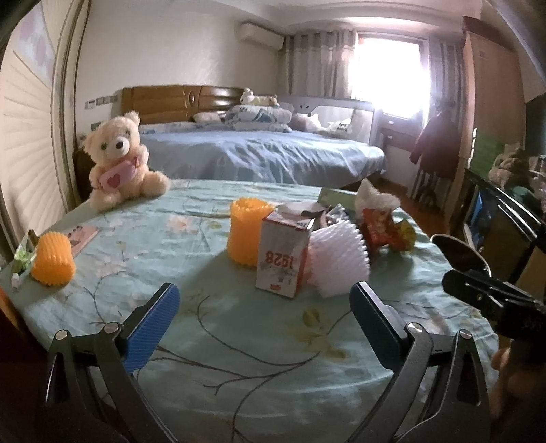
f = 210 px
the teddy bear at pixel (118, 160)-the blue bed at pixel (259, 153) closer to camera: the teddy bear
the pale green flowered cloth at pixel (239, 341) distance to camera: 17 cm
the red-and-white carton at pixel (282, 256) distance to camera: 21 cm
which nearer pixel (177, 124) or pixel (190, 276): pixel (190, 276)
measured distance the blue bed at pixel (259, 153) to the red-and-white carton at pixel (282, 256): 56 cm
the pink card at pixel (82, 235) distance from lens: 28 cm
